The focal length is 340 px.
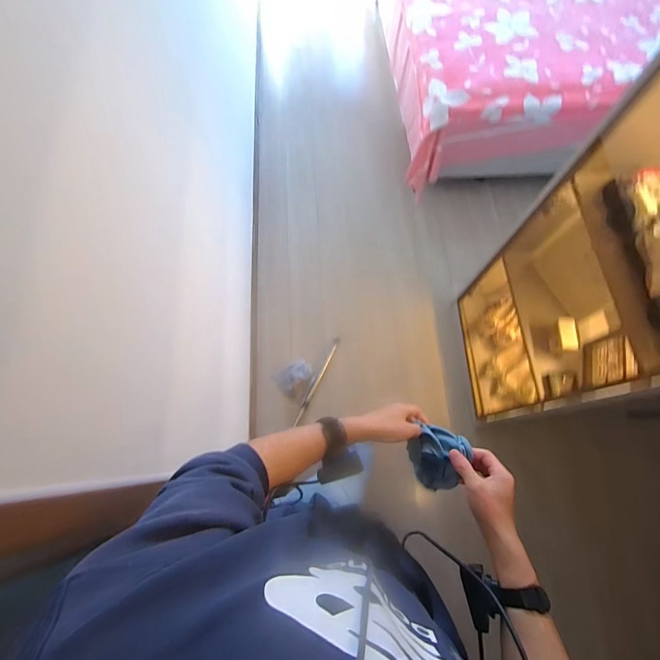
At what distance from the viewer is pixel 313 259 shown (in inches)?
64.66

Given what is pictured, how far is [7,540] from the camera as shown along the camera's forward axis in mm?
330

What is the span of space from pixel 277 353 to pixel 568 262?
1.109m

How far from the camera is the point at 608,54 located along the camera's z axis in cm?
144.4

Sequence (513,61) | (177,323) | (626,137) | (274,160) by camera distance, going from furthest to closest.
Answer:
(274,160), (513,61), (626,137), (177,323)

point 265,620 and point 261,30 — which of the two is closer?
point 265,620

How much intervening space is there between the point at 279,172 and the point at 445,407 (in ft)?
4.578

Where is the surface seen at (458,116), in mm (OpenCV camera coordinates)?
(507, -844, 1350)

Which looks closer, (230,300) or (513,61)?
(230,300)

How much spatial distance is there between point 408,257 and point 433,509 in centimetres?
110.9

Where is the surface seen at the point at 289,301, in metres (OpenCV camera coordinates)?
(-0.184, -0.130, 1.564)

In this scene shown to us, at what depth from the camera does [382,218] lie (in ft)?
5.528

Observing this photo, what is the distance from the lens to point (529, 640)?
39.7 centimetres

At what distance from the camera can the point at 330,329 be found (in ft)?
5.106

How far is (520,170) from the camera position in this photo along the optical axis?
136.5 cm

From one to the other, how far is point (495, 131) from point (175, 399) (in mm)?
1464

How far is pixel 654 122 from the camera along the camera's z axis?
2.848 feet

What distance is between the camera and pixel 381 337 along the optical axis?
1548 millimetres

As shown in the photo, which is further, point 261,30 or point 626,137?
point 261,30

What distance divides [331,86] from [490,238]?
1337 millimetres

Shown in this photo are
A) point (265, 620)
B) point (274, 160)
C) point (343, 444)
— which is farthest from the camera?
point (274, 160)

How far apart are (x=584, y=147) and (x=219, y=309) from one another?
3.380 ft

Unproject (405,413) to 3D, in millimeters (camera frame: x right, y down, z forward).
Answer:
(129, 143, 580)
